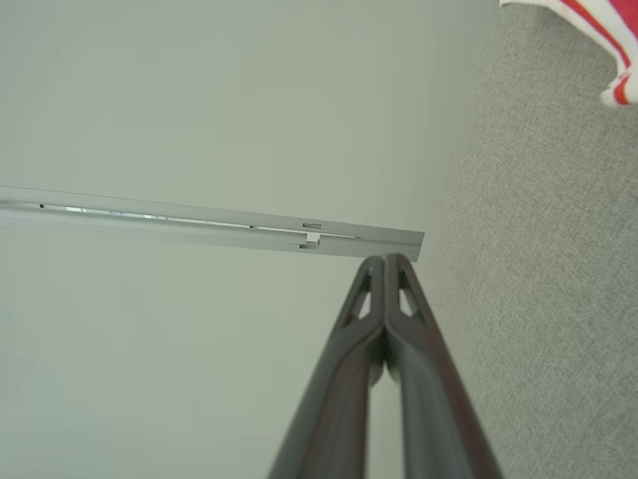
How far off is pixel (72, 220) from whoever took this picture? 0.762 m
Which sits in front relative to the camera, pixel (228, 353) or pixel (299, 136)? pixel (299, 136)
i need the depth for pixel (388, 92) 0.650 m
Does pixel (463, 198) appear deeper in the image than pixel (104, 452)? no
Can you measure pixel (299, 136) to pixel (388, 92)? 0.169 m
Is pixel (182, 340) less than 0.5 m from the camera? no
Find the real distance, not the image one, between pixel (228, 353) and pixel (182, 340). 0.102 m
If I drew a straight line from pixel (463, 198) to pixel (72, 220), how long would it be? 0.710 m
